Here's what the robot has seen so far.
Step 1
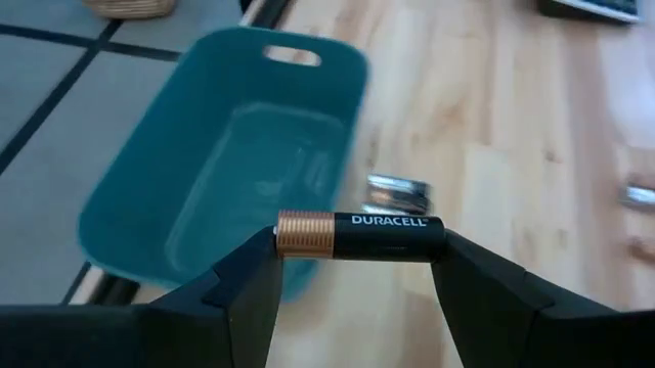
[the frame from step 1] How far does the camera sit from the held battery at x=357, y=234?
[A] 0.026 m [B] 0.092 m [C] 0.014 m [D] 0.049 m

[B] 0.092 m

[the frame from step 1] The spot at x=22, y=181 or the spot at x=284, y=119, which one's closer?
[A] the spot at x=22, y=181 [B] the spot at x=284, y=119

[B] the spot at x=284, y=119

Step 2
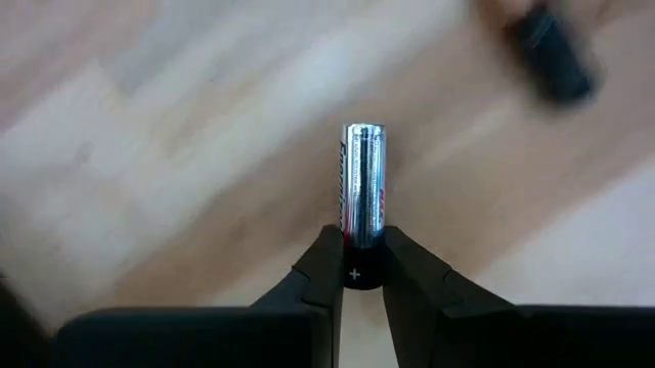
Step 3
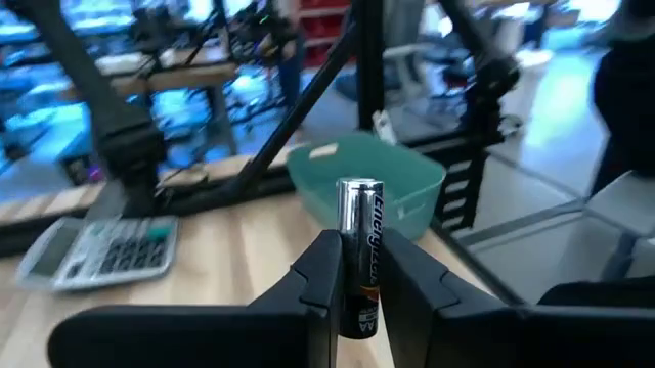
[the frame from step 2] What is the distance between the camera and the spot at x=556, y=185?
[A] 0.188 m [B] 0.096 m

[B] 0.096 m

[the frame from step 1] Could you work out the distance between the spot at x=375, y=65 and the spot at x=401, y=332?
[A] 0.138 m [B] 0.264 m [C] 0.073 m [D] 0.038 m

[B] 0.264 m

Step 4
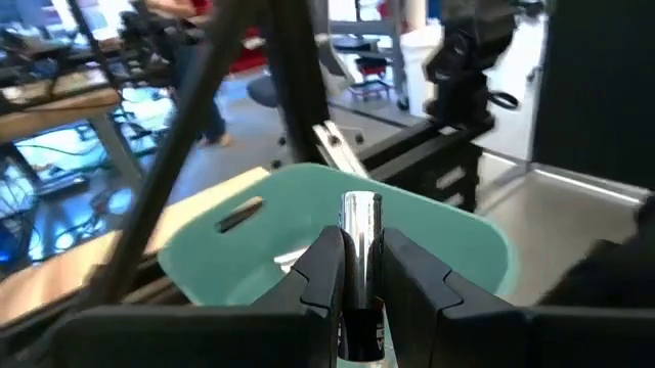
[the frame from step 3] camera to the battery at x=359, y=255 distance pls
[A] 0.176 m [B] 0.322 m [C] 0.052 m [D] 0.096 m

[D] 0.096 m

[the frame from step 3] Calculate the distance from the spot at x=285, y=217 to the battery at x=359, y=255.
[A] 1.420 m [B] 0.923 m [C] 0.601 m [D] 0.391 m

[D] 0.391 m

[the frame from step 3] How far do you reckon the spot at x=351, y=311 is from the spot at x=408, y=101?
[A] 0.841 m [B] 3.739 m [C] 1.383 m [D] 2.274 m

[D] 2.274 m

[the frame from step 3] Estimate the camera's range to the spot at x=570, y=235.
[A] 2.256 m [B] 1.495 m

[B] 1.495 m

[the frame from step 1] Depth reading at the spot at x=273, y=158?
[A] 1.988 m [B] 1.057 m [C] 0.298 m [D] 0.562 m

[C] 0.298 m

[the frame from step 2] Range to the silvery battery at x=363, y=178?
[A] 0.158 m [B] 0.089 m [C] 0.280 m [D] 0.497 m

[B] 0.089 m

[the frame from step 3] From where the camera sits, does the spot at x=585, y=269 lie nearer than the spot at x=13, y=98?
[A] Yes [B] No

[A] Yes

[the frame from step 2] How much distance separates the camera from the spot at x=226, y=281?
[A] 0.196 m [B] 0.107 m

[B] 0.107 m

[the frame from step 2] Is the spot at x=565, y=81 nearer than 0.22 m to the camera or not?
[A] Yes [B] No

[A] Yes

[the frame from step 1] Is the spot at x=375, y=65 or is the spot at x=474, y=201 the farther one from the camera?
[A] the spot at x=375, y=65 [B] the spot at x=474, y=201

[A] the spot at x=375, y=65

